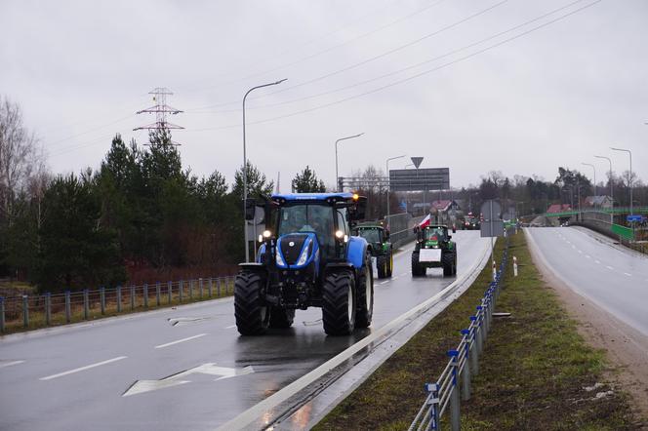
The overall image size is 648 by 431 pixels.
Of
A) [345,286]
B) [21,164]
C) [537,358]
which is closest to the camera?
[537,358]

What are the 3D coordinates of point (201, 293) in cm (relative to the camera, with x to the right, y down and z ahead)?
(-533, 342, 3731)

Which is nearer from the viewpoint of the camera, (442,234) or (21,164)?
(442,234)

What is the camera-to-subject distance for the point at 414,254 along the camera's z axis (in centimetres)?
4712

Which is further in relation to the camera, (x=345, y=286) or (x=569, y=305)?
(x=569, y=305)

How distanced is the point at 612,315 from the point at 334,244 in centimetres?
798

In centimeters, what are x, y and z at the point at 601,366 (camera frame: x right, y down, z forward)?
(379, 206, 1170)

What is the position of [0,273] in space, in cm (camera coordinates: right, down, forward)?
(-2809, 504, 7438)

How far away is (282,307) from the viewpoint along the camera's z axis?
17828 mm

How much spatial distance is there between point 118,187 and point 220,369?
213 feet

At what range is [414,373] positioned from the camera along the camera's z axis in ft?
42.7

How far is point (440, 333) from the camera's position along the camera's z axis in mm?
18422

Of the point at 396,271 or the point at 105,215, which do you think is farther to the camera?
the point at 105,215

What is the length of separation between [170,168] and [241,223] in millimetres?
8272

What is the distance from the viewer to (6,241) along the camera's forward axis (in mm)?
66375

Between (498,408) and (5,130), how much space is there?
64.9m

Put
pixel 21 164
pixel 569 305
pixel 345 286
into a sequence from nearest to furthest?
pixel 345 286, pixel 569 305, pixel 21 164

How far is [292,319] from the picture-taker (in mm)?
20469

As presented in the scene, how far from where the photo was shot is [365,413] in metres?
9.91

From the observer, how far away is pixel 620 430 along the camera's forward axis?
7891mm

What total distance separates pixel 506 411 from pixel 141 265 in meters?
70.8

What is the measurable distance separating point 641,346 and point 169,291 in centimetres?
2313

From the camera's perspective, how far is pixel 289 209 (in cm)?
1870
